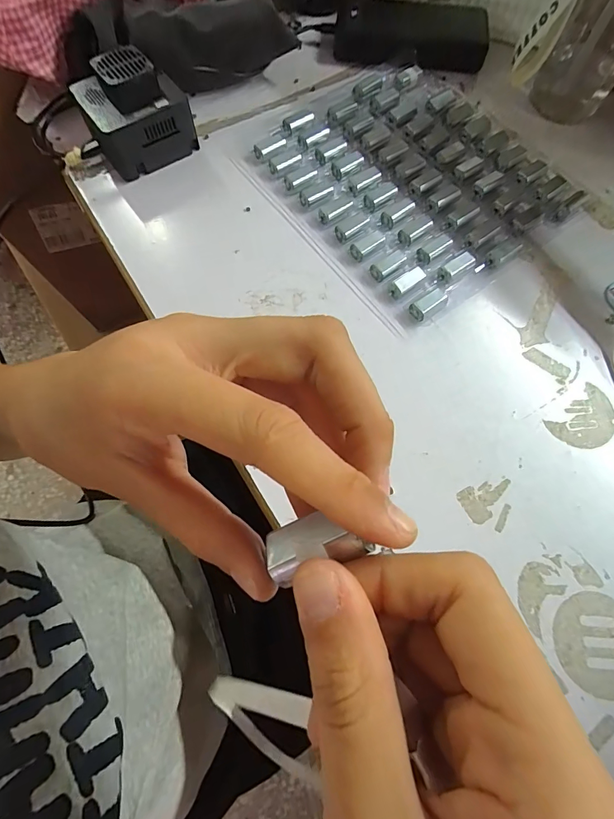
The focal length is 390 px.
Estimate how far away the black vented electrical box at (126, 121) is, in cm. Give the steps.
Edge pixels: (107, 51), (164, 167)
Physical size ≈ 11.3 cm
Size in pixels = √((164 - 107)² + (167 - 51)²) = 129 px
Depth = focal length · physical size / size in pixels = 390 · 11.3 / 129 = 34.2 cm
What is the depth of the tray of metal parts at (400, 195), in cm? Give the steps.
Edge pixels: (310, 103), (485, 285)
Physical size ≈ 22.7 cm
Size in pixels = √((485 - 310)² + (285 - 103)²) = 252 px
Depth = focal length · physical size / size in pixels = 390 · 22.7 / 252 = 35.1 cm
